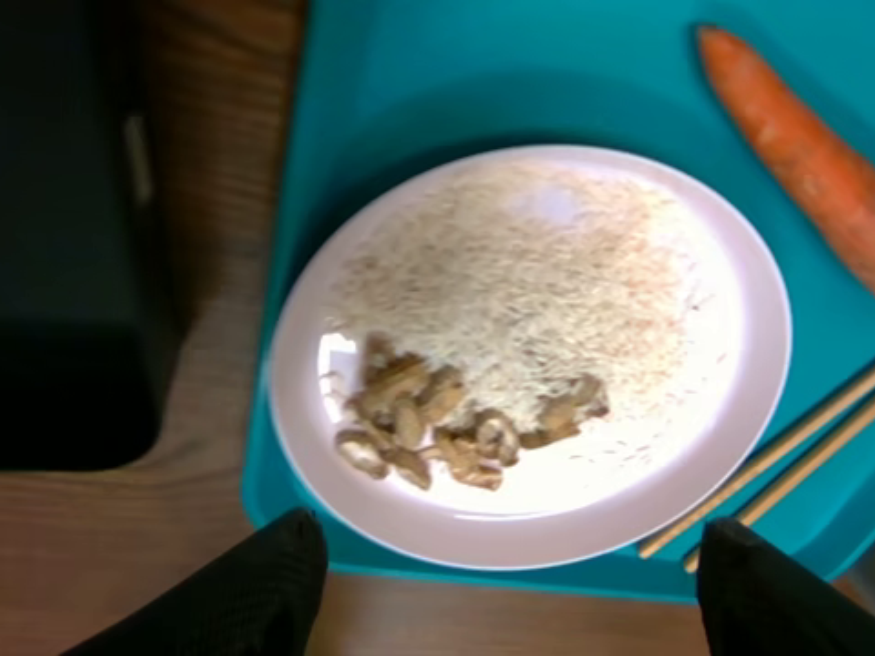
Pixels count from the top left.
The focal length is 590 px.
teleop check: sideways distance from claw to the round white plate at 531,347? 0.7cm right.
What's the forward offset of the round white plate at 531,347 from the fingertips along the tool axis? Approximately 11.2cm.
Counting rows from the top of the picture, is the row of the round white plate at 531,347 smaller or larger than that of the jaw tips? Smaller.
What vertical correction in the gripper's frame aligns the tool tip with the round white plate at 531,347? 2.4cm down.
